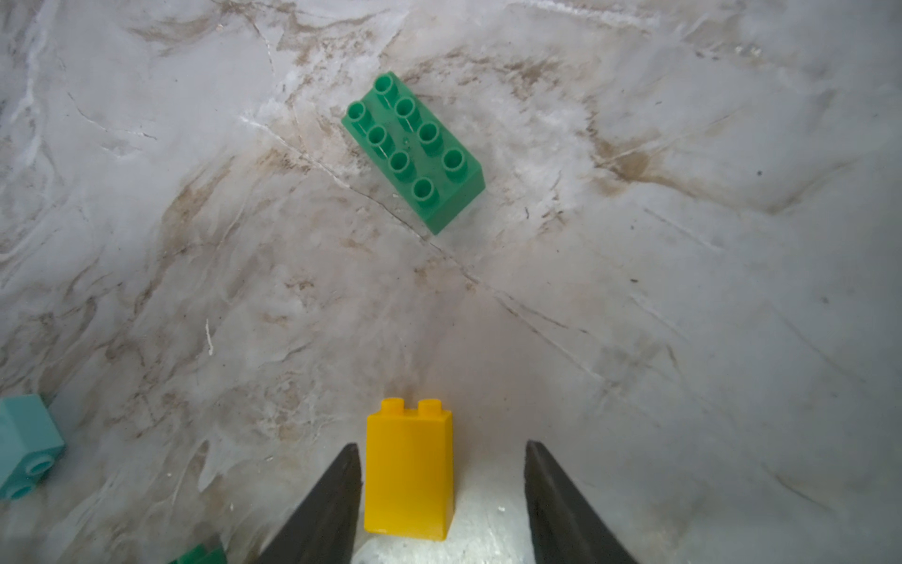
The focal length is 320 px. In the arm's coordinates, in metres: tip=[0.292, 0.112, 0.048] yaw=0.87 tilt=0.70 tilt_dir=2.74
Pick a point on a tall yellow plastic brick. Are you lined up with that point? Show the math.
Tall yellow plastic brick: at (409, 473)
Where the gripper would land if lowered straight down: (467, 431)
Error right in the picture ≈ -0.019 m
Error up in the picture ≈ -0.011 m
Picture right, in the arm's axes = (cos(yaw), sin(yaw)) = (cos(0.87), sin(0.87)) = (0.645, 0.764)
Picture up, in the arm's axes = (-sin(yaw), cos(yaw)) = (-0.764, 0.645)
Move = error right × picture right + error up × picture up = -0.019 × (0.645, 0.764) + (-0.011) × (-0.764, 0.645) = (-0.004, -0.022) m
Goal = tip + move = (0.292, 0.112) + (-0.004, -0.022) = (0.288, 0.090) m
Length of the move = √((-0.004)² + (-0.022)²) = 0.022 m
Lined up (within 0.02 m)? 0.022 ≥ 0.02, so no
